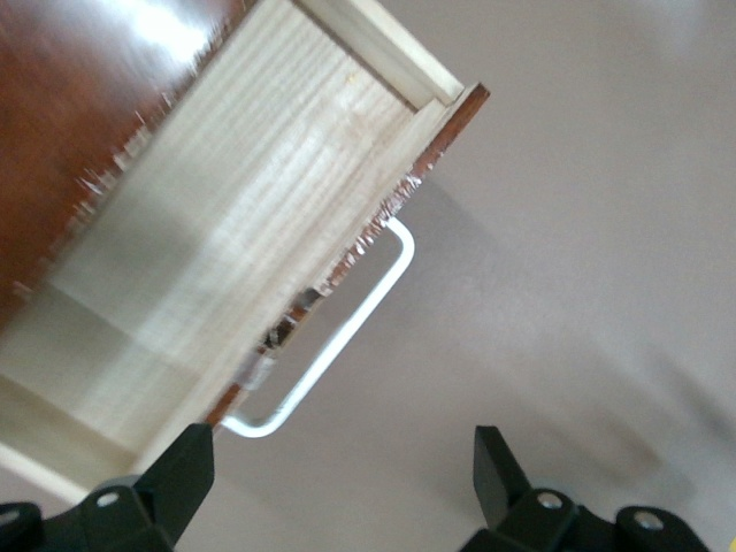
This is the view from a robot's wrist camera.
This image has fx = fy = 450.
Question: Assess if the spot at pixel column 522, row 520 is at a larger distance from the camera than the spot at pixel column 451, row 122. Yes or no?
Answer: No

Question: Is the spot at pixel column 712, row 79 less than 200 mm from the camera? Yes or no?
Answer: No

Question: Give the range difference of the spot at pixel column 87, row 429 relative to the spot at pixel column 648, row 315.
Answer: Looks like -184 mm.

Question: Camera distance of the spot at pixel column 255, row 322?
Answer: Somewhere near 278 mm.

